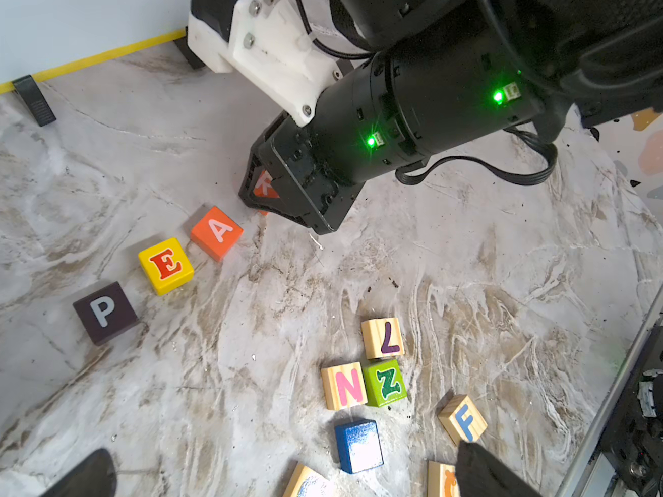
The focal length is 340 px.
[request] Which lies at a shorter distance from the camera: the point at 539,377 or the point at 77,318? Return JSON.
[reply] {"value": "point at 77,318"}
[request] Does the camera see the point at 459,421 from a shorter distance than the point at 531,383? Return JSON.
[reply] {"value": true}
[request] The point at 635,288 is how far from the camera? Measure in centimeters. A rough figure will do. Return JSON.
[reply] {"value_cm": 49}
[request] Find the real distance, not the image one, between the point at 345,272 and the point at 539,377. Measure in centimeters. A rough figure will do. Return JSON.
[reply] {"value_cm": 23}
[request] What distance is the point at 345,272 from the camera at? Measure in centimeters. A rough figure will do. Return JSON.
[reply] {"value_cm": 31}
